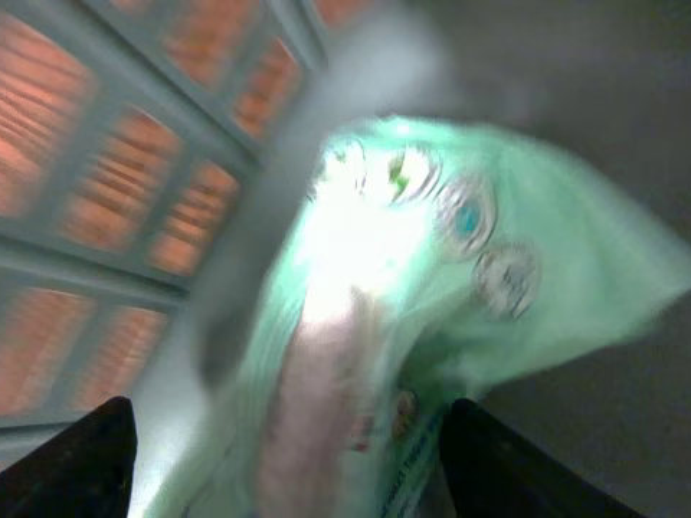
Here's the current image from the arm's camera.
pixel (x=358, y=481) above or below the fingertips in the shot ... below
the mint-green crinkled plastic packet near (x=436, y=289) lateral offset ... right by 0.03 metres
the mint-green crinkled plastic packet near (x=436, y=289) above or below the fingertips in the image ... above
